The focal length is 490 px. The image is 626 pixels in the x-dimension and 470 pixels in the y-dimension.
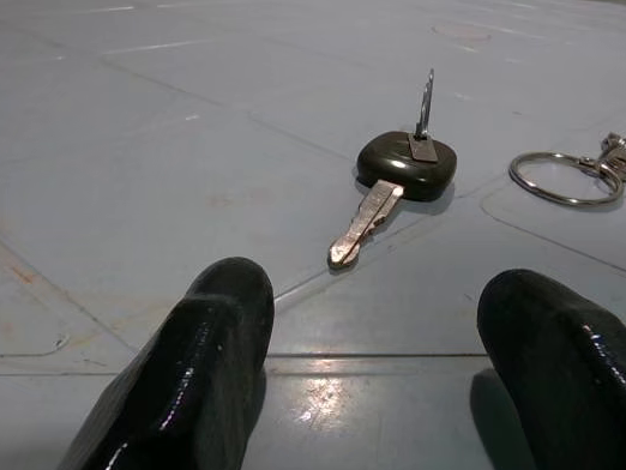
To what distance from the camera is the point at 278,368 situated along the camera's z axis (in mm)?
113

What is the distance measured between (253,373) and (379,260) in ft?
0.22

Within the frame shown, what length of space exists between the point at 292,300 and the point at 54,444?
0.06 meters

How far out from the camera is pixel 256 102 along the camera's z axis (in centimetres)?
25.6

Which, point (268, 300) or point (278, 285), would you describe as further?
point (278, 285)

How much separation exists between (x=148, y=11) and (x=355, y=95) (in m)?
0.24

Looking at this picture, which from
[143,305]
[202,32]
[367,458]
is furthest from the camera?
[202,32]

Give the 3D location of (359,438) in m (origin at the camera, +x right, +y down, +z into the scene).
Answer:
(0.010, 0.042, 0.099)

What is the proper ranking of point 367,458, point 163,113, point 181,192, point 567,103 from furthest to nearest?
point 567,103, point 163,113, point 181,192, point 367,458

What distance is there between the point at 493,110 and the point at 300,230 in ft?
0.56

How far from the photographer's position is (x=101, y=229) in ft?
0.51

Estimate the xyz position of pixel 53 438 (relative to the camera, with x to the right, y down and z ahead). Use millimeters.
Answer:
(-50, 39, 96)

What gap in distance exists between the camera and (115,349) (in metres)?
0.12

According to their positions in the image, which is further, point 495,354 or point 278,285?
point 278,285

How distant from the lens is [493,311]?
10.2 cm

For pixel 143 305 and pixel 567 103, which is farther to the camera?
pixel 567 103

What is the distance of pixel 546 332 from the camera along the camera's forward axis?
3.04 inches

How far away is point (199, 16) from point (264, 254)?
337 millimetres

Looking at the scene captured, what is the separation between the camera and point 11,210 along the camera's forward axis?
0.529 ft

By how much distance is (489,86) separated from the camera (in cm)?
31.4

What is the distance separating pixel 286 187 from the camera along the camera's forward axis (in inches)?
7.24

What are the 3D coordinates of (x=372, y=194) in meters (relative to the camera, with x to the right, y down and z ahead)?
(0.022, -0.014, 0.175)
